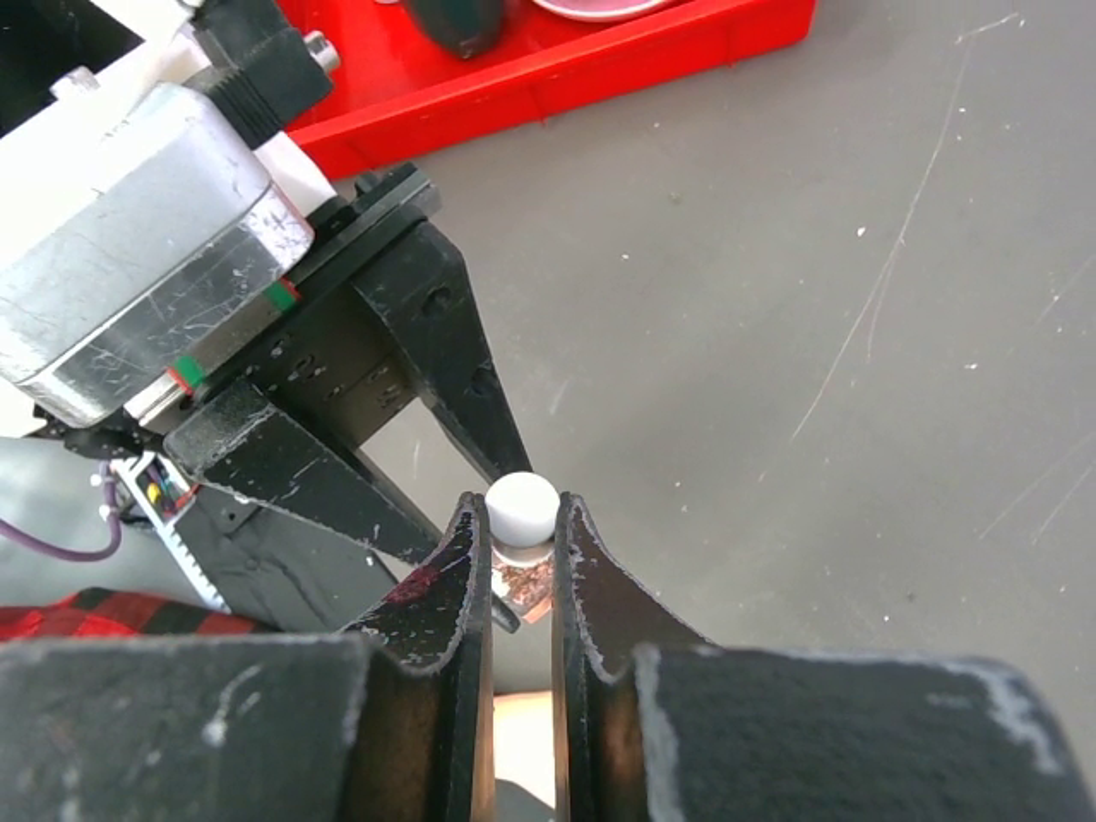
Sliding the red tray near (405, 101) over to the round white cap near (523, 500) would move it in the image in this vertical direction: down.
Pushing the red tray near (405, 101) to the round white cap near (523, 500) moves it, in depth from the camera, closer
